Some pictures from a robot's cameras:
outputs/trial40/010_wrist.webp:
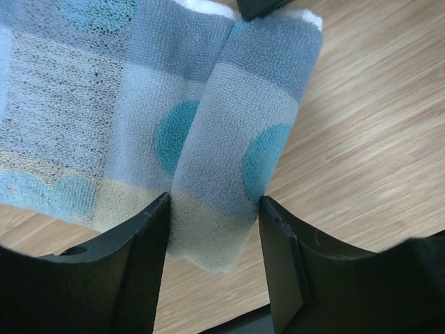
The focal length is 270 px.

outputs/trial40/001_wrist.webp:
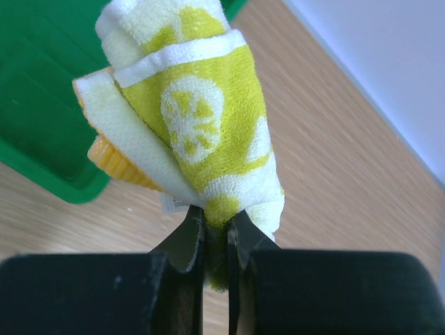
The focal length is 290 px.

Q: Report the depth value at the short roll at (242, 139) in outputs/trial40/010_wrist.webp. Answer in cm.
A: Approx. 12.9 centimetres.
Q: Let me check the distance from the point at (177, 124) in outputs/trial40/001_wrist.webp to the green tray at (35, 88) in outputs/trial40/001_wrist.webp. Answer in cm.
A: Approx. 23.3 centimetres.
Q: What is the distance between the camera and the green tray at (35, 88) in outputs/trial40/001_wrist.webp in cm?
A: Approx. 26.8 centimetres.
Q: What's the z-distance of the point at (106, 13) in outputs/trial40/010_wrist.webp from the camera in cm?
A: Approx. 13.4 centimetres.
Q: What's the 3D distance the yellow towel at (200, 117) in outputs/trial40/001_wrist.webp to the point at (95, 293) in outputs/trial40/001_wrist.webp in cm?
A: Approx. 8.1 centimetres.
